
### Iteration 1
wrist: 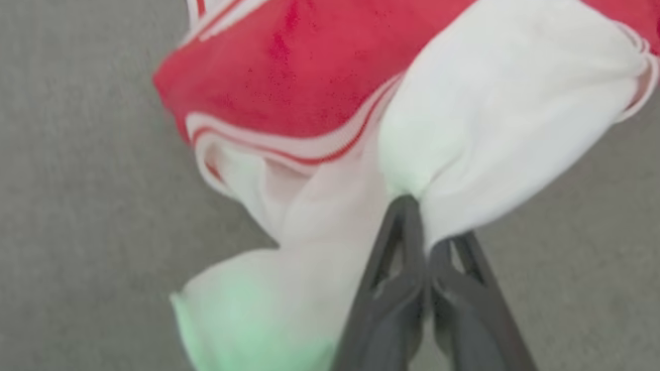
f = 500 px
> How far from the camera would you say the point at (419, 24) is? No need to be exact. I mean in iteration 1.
~215 millimeters.

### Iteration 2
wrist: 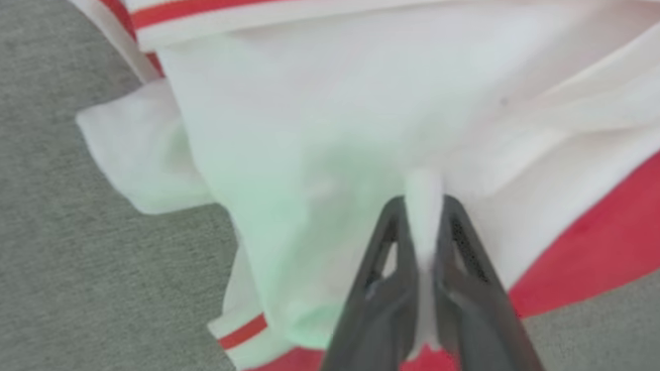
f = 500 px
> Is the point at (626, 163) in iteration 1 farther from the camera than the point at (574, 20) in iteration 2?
Yep.

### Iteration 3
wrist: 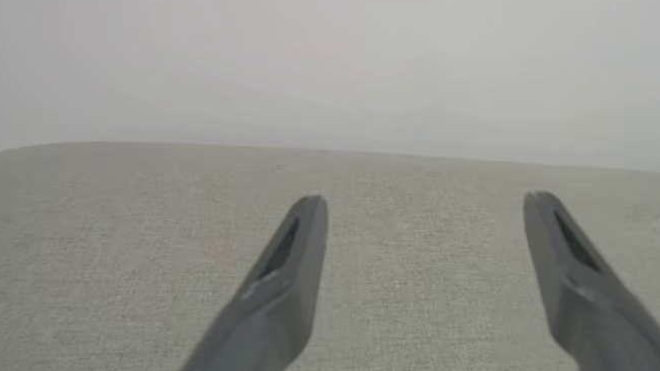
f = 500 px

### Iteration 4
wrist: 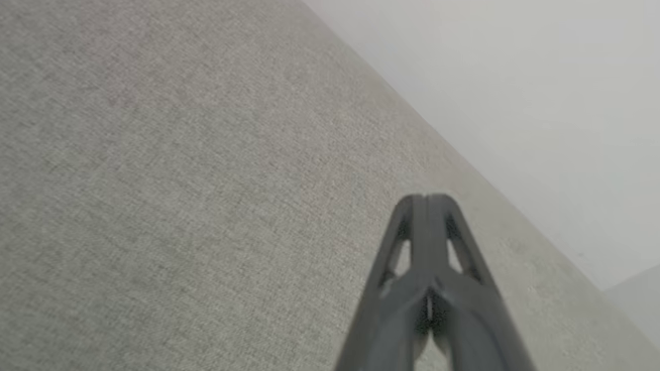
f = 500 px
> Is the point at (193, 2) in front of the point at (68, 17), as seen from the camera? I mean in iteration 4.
Nope.
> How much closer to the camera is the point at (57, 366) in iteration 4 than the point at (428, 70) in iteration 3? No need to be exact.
365 millimeters.
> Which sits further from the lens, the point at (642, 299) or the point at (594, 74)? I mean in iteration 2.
The point at (642, 299).
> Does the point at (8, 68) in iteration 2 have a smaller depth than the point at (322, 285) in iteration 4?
Yep.
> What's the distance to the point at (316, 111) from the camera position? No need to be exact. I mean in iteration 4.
~308 millimeters.
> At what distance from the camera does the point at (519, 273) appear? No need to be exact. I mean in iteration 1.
~189 millimeters.
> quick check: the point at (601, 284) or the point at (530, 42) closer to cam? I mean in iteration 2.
The point at (530, 42).
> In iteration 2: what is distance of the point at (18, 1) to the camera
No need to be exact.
~135 millimeters.
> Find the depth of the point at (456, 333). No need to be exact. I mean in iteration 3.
~263 millimeters.
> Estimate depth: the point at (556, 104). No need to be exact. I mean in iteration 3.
~545 millimeters.
